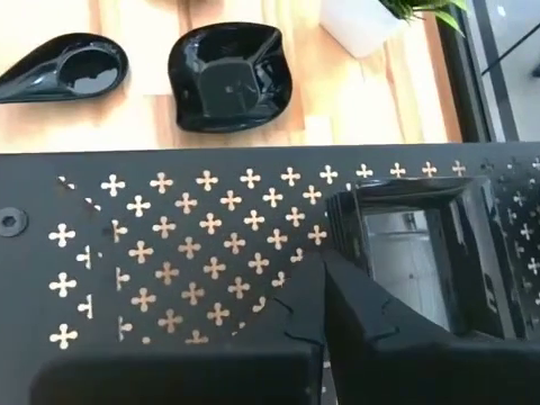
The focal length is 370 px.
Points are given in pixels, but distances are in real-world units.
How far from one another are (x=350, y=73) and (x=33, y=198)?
27.4 centimetres

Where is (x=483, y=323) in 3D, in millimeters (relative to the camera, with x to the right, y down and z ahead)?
(78, 44, 129)

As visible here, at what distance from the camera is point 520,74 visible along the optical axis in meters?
1.477

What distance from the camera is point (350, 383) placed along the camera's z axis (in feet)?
0.243

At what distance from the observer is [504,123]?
4.623ft

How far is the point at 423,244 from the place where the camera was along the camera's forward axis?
139mm

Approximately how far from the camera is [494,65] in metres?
1.457

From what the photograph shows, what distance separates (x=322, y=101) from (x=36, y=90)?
0.207 meters

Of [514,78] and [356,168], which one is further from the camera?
[514,78]

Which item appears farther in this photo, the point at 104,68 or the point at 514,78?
the point at 514,78

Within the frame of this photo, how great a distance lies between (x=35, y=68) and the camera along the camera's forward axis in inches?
9.76

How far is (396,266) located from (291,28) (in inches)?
9.98

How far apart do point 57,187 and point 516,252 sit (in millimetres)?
186

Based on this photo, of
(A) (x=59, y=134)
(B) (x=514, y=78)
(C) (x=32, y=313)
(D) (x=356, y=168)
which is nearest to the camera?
(C) (x=32, y=313)

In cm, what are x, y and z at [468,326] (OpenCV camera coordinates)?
(7.5, 4.7, 13.3)

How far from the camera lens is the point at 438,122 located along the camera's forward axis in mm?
333

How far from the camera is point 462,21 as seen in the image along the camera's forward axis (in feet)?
1.122
